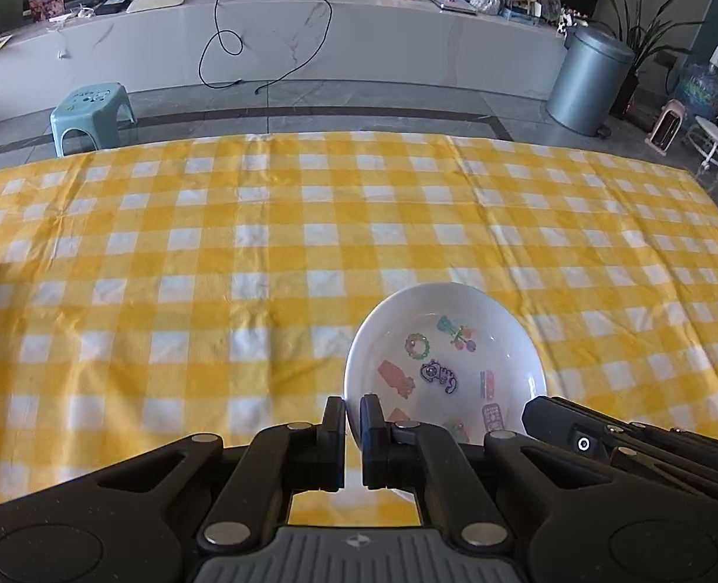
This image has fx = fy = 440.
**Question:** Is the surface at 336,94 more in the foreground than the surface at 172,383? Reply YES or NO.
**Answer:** NO

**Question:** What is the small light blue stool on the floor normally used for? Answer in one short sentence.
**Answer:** It is normally used for sitting on.

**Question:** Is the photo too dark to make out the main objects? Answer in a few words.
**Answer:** No, it's bright enough

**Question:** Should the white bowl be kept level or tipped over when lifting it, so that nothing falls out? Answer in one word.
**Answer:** Level

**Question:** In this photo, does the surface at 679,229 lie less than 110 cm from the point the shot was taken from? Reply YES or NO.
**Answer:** YES

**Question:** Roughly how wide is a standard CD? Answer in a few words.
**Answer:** About 12 centimetres

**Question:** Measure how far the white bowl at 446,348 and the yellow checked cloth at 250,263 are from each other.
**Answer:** around 22.5 cm

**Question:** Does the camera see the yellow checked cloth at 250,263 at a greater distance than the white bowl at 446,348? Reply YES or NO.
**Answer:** YES

